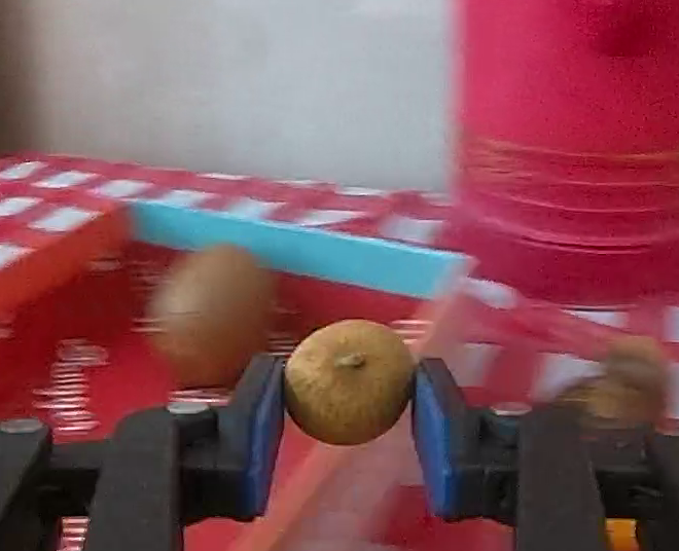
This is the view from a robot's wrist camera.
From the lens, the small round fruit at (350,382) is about 0.119 metres away.
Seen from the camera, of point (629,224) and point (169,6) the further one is point (169,6).
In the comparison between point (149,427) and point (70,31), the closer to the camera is point (149,427).
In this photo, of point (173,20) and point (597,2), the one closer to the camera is point (597,2).
